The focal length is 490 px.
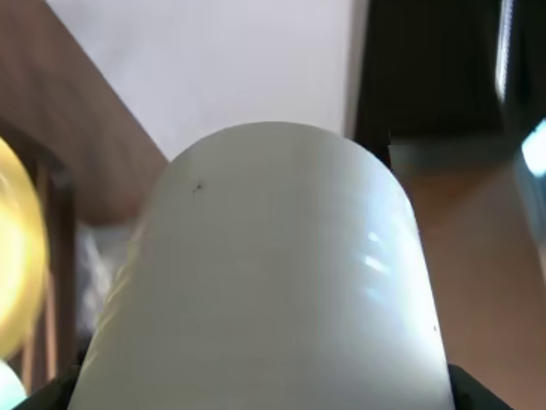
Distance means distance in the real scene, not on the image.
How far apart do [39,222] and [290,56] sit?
1.392ft

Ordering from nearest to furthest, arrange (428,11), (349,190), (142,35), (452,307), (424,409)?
(424,409) < (349,190) < (142,35) < (428,11) < (452,307)

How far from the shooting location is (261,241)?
0.078 m

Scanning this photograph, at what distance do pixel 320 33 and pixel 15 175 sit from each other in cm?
43.5

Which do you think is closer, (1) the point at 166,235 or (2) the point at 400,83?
(1) the point at 166,235

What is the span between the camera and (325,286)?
75 millimetres

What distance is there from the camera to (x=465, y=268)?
3.656 feet

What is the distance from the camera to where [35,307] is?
16.24 inches

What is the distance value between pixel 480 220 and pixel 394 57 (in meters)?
0.508

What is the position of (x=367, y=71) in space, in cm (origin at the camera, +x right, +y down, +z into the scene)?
(16.3, -23.3, 86.7)

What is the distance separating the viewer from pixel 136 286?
0.263ft

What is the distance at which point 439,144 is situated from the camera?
3.885ft

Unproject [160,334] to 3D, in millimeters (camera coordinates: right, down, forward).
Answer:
(-17, 19, 70)

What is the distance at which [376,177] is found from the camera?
0.100 metres

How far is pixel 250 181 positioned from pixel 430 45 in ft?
2.793

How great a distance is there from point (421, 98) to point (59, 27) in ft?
2.247

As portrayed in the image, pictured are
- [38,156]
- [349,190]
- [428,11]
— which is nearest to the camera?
[349,190]

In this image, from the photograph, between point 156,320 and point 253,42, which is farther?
point 253,42

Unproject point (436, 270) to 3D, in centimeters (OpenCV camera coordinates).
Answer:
(37.0, 14.9, 112.0)

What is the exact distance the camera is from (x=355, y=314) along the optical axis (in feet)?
0.241

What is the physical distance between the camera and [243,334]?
0.068 meters

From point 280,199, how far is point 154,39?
616mm

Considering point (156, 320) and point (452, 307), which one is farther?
point (452, 307)
